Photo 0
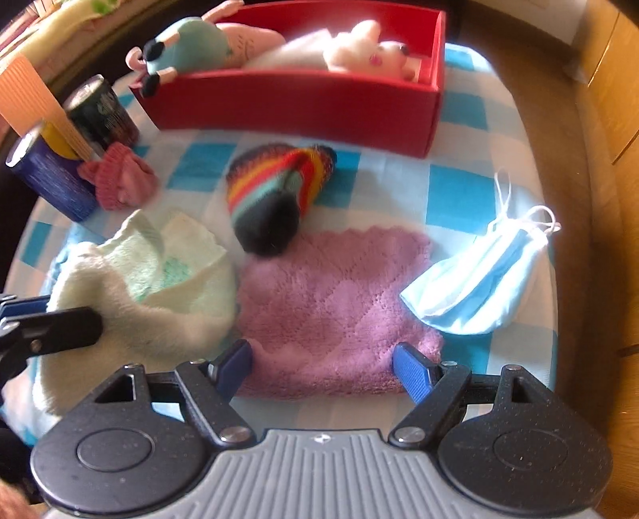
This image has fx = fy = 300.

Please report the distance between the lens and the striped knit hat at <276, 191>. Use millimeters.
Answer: 161
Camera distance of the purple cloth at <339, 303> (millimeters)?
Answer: 171
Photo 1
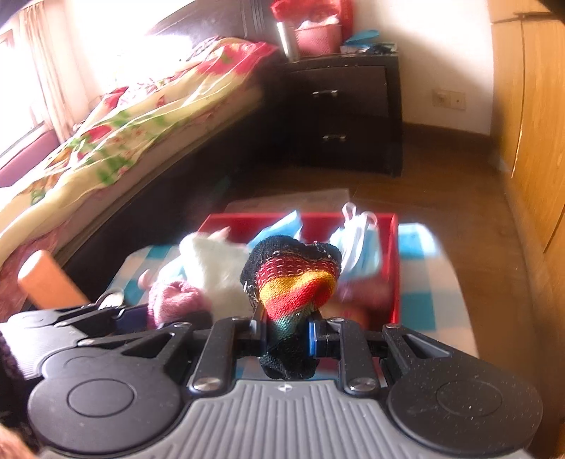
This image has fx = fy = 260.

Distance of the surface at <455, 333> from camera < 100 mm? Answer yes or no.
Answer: No.
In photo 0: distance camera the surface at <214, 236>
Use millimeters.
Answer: 198
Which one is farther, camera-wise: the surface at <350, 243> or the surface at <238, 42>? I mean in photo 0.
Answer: surface at <238, 42>
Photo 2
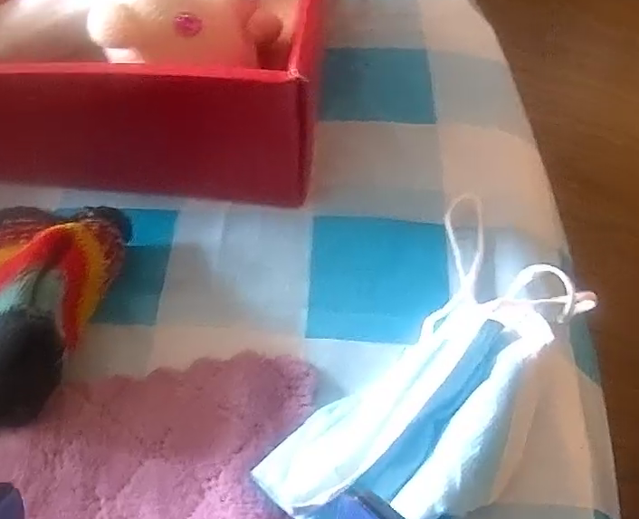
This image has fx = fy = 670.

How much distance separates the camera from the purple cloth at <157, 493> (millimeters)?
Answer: 195
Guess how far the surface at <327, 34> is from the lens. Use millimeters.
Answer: 336
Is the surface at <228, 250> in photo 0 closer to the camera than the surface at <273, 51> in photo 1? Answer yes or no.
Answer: Yes.
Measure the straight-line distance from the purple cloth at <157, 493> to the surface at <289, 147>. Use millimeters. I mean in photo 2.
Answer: 129
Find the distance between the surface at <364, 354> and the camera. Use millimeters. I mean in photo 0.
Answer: 153
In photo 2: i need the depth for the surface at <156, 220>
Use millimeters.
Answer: 268
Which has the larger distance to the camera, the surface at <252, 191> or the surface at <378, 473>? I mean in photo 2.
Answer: surface at <252, 191>
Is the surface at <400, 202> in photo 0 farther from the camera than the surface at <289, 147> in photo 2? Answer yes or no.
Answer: No.
